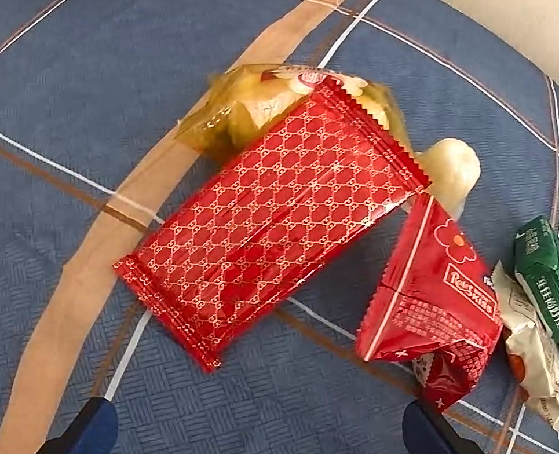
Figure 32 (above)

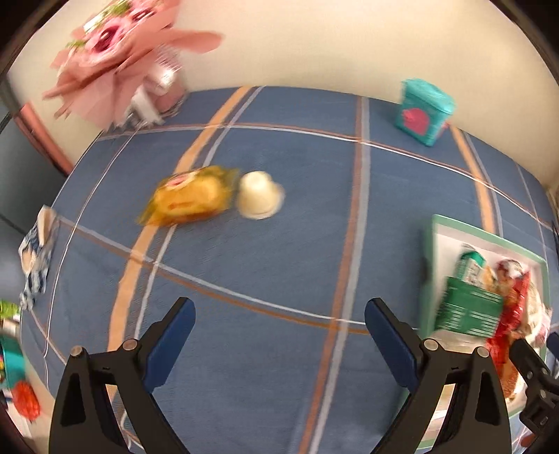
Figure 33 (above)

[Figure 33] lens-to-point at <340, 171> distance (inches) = 9.3
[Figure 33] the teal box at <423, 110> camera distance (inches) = 8.4
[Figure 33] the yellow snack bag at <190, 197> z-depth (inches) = 7.8
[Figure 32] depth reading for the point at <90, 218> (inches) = 5.8
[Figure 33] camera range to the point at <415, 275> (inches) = 7.1
